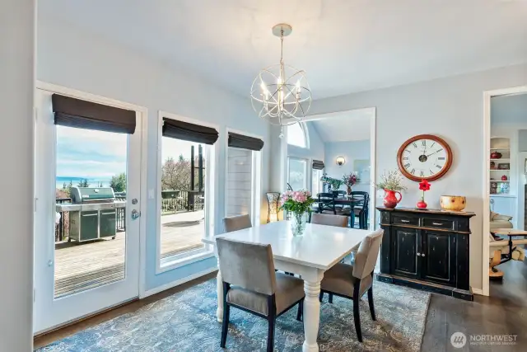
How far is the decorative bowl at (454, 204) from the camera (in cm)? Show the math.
Edge pixels: (439, 203), (466, 203)
True span ≈ 31.7 cm
Apparent span = 466 - 439 = 27 px
Focal length ≈ 280 px
Distance = focal length · true span / apparent span = 280 · 31.7 / 27 = 328.7 cm
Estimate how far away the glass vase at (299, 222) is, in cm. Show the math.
Edge pixels: (298, 212), (298, 236)
True span ≈ 22.4 cm
Apparent span = 236 - 212 = 24 px
Distance = focal length · true span / apparent span = 280 · 22.4 / 24 = 261.3 cm
